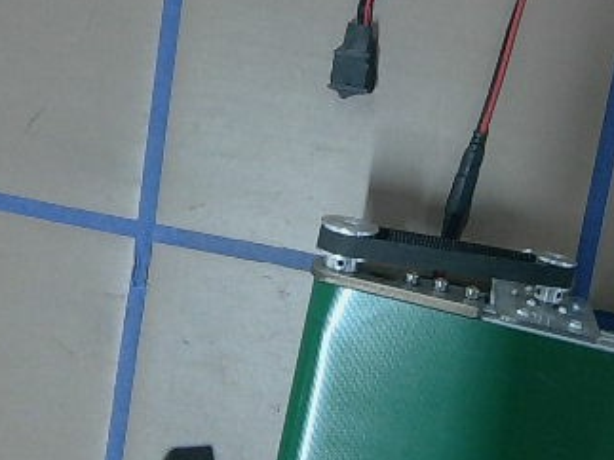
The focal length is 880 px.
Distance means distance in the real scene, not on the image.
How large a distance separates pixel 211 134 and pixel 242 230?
0.06 m

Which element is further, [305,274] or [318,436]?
[305,274]

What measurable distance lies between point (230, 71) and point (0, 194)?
0.494ft

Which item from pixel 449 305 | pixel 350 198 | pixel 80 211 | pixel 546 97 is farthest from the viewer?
pixel 80 211

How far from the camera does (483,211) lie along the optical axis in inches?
18.12

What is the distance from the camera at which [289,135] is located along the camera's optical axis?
1.559 ft

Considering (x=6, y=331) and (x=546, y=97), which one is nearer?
(x=546, y=97)

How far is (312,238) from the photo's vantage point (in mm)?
484

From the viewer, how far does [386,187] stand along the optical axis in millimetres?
469

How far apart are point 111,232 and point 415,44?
199 millimetres

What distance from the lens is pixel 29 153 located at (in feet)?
1.67

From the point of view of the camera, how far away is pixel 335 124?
468 mm

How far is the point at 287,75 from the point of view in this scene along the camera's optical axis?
0.47 meters

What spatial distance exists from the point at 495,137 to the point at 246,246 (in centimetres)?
14.8

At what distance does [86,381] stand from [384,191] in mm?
205

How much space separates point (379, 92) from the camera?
46.0cm

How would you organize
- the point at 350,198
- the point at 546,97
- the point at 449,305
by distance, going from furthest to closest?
1. the point at 350,198
2. the point at 546,97
3. the point at 449,305

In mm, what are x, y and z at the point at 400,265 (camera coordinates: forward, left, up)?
(415, -44, -17)

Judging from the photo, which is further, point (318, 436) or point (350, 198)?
point (350, 198)

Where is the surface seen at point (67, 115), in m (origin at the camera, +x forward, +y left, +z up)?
(0.500, 0.131, 0.064)

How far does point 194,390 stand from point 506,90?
0.24m

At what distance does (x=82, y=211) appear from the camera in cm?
50.9

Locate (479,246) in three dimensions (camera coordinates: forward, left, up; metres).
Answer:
(0.426, -0.084, -0.008)
